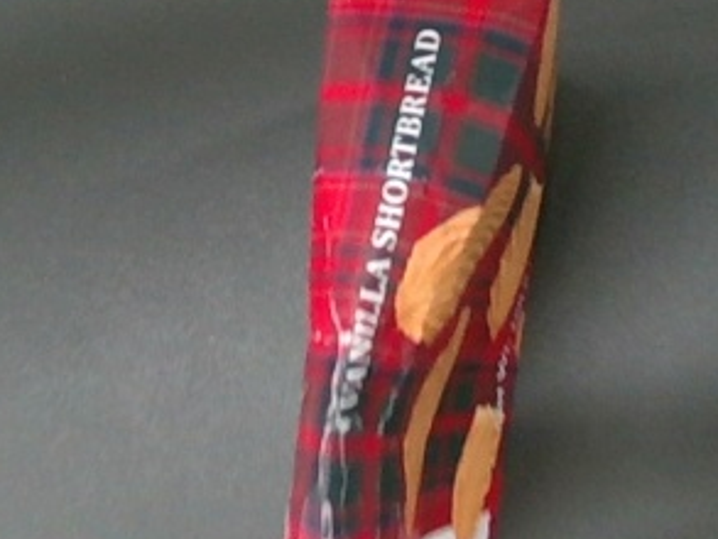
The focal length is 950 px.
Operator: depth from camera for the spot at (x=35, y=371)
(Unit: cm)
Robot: Looking through the camera, the spot at (x=35, y=371) is about 28.7 cm away.
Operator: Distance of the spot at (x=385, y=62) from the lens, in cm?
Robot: The z-distance from the camera to the spot at (x=385, y=62) is 16.4 cm.
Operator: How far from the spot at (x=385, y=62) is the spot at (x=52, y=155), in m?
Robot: A straight line from the spot at (x=52, y=155) to the spot at (x=385, y=62) would be 0.162 m long.
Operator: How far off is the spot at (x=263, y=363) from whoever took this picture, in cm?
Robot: From the viewpoint of this photo, the spot at (x=263, y=363) is 27.7 cm away.
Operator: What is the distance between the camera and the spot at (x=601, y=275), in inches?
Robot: Relative to the camera, the spot at (x=601, y=275) sits at a depth of 10.4 in.
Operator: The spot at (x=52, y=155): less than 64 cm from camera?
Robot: yep
